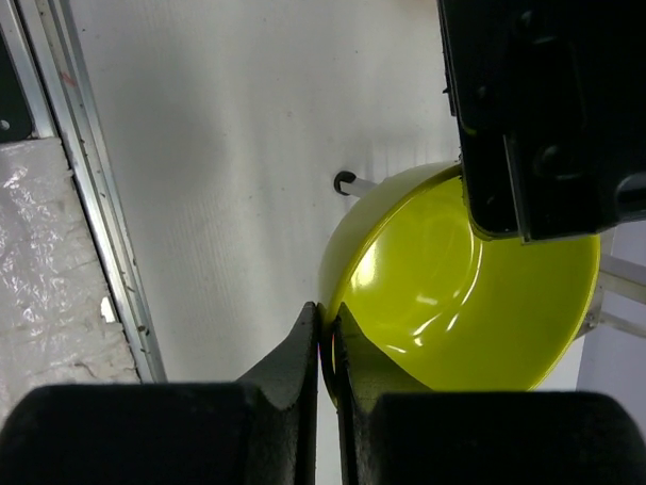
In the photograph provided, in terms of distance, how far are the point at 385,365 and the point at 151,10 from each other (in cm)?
30.6

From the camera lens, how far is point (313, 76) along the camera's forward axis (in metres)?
0.361

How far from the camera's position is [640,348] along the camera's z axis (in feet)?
2.281

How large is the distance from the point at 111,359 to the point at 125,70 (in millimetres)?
221

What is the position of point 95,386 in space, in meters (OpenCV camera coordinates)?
(-0.019, 0.012, 0.035)

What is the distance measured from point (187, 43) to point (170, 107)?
48mm

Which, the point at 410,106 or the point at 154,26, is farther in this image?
the point at 410,106

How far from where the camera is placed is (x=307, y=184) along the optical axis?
0.388m

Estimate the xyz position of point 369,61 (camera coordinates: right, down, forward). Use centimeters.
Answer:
(4.3, -16.6, 38.3)

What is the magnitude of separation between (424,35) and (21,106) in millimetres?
339

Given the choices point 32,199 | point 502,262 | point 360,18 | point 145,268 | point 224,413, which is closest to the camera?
point 224,413

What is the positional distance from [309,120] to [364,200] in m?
0.246

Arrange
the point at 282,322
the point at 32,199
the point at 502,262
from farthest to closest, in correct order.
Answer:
the point at 282,322 → the point at 32,199 → the point at 502,262

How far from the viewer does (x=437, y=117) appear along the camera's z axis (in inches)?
17.34

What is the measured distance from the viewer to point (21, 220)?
0.281m

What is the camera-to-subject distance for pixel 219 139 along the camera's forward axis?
33.8 centimetres

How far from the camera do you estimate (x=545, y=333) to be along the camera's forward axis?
6.76 inches

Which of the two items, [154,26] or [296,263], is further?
[296,263]

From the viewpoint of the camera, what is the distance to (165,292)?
352 mm

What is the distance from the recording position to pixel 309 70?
0.358 meters

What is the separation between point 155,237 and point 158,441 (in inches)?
12.91

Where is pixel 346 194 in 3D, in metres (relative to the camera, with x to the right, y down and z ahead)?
(0.023, -0.047, 0.408)
